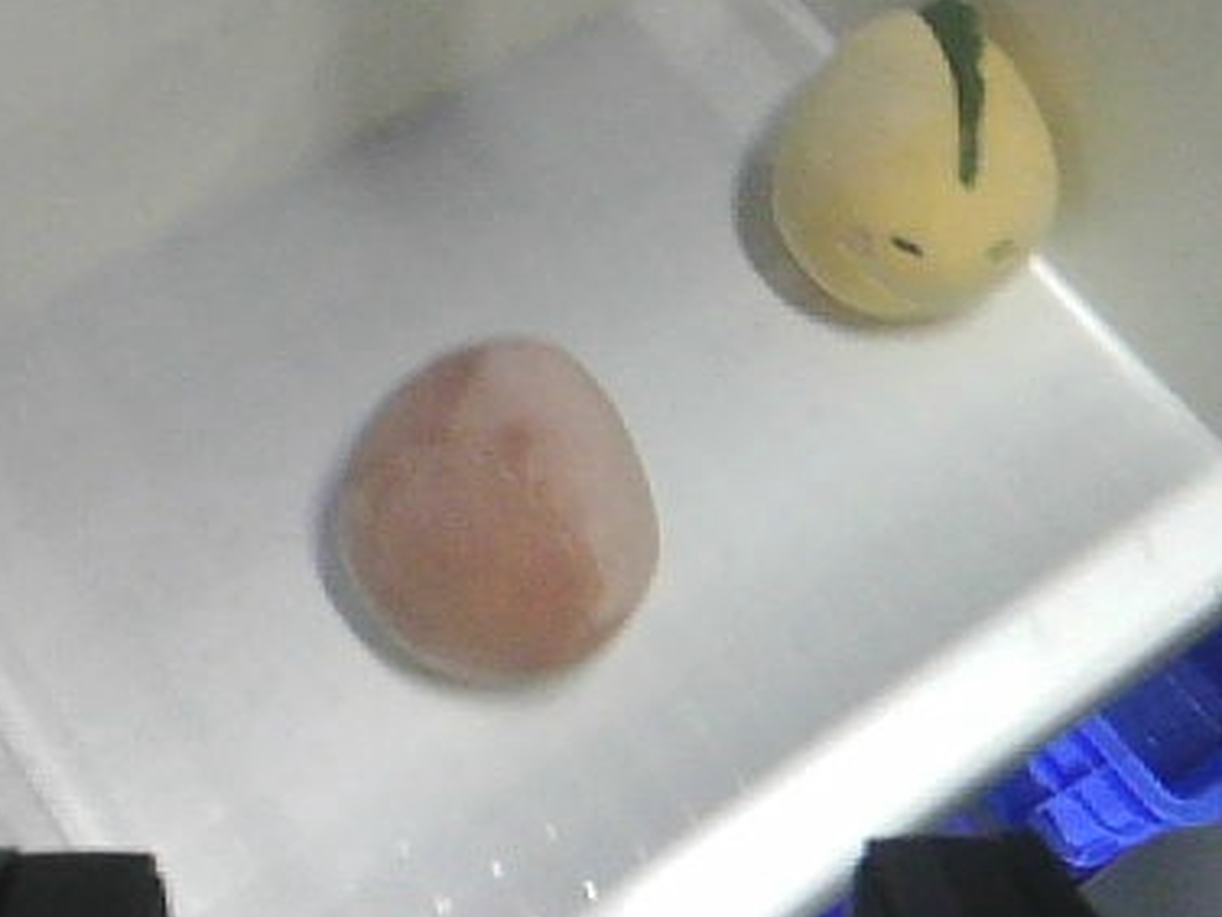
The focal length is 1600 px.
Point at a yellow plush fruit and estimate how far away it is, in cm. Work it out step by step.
Pixel: (918, 170)
Edges: (792, 247), (1027, 90)
Size in the image = √((1027 − 792)² + (247 − 90)²) = 283 px
True size ≈ 8.0 cm
Depth = focal length × true size / size in the image = 1600 × 8.0 / 283 = 45.2 cm
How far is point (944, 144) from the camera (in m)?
0.45
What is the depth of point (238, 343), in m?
0.46
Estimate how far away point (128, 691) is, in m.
0.41
